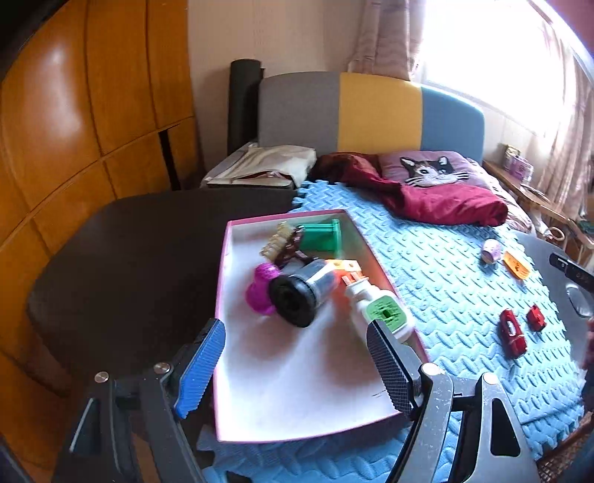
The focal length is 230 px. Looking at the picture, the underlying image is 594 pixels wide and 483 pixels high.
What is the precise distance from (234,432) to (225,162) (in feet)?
2.77

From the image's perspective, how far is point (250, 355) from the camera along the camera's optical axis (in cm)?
21.0

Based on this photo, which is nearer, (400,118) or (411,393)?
(411,393)

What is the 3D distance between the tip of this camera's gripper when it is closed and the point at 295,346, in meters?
0.10

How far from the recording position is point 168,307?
271mm

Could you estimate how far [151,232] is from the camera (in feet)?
1.37

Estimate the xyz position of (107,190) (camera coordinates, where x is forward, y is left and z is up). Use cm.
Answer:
(65.3, 75.1, 27.5)

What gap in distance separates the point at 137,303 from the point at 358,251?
1.093 feet

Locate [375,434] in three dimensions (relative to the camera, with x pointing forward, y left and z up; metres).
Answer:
(0.147, -0.071, -0.153)

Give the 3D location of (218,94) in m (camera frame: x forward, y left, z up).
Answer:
(1.046, 0.455, 0.987)

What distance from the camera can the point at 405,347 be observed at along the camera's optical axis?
8.3 cm

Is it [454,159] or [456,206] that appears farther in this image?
[454,159]

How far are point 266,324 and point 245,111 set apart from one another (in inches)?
43.29

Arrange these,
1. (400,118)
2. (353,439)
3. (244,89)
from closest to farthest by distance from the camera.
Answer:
(353,439) → (400,118) → (244,89)

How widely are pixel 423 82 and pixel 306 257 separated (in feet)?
4.24

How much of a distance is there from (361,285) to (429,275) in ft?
0.46

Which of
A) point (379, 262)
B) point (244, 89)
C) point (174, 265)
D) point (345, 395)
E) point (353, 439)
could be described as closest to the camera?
point (353, 439)

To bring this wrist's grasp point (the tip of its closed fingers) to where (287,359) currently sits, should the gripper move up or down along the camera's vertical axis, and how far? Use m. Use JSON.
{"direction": "down", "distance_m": 0.062}

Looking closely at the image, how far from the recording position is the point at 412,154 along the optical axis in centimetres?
77.9

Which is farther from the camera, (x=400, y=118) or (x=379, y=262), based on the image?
(x=400, y=118)

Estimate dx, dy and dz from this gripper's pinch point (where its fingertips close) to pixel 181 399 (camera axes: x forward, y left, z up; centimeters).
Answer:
(-7.1, 3.8, -1.3)

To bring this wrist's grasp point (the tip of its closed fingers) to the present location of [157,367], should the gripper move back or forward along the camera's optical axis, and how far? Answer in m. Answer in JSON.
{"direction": "back", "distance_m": 0.062}

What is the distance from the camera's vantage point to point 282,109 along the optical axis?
87.3 cm

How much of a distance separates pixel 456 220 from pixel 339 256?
0.979 ft

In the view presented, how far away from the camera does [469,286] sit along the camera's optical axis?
267mm

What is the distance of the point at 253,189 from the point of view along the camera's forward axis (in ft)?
1.72

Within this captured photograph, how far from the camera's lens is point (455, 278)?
28.0cm
